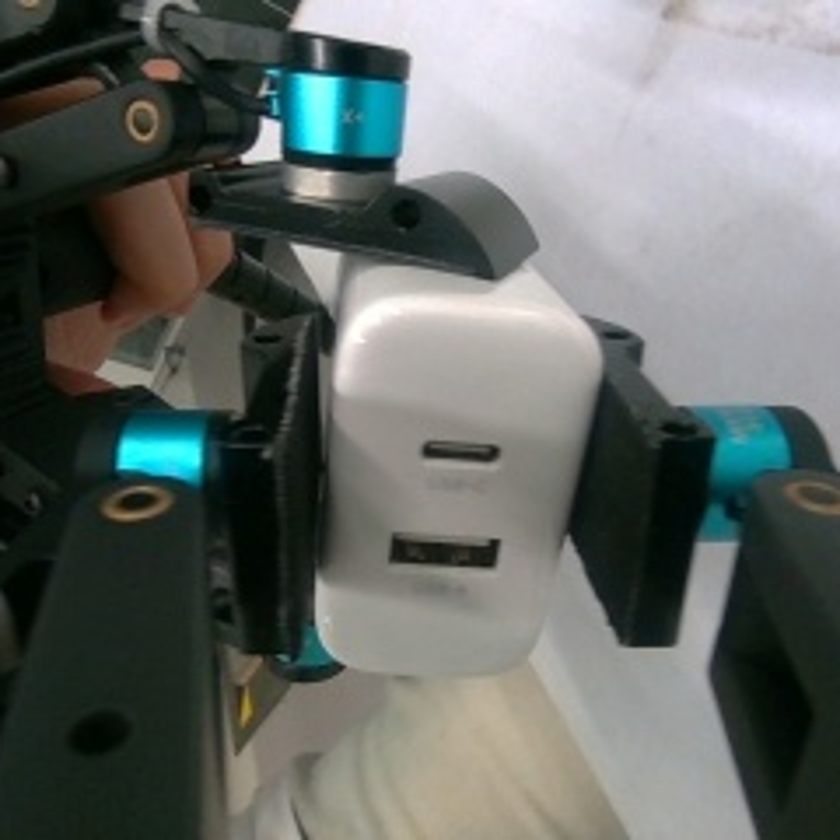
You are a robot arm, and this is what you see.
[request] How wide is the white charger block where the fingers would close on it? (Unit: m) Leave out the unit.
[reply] 0.027
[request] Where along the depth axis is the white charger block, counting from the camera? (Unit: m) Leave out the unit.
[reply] 0.077
